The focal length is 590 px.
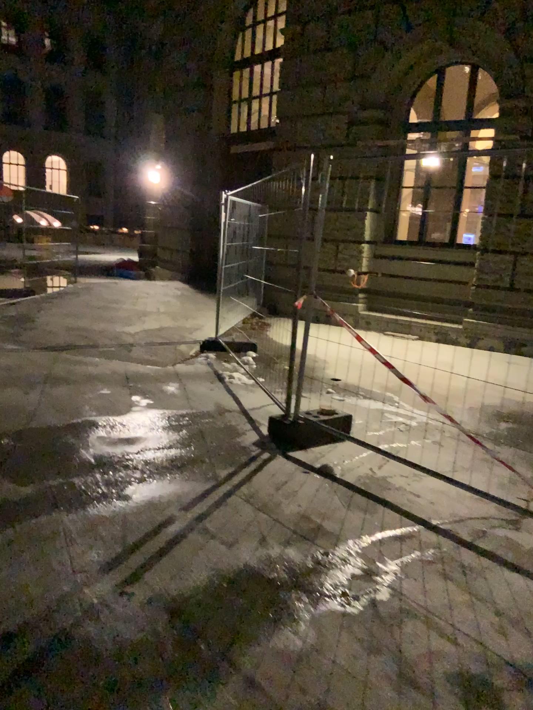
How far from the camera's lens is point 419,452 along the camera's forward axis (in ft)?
13.6

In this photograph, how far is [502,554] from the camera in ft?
9.27

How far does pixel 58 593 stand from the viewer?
2.22m

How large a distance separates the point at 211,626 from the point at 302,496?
4.12 ft

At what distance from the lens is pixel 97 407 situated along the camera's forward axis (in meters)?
4.53

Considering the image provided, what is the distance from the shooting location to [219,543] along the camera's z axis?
8.85ft

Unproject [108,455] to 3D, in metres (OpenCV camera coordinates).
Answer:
(-0.97, 0.66, 3.63)

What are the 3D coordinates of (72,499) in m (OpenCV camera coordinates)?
(-0.98, 0.77, 3.00)

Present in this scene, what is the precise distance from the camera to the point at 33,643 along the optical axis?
195cm

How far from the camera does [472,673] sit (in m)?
1.99

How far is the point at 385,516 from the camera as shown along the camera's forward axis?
314 cm

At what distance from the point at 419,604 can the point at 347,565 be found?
361 millimetres

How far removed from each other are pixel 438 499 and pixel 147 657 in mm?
2020

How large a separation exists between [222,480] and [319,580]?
1.08m

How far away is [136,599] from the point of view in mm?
2232

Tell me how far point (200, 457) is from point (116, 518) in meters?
0.96

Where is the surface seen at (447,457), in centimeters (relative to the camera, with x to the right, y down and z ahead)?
(126, 77, 411)
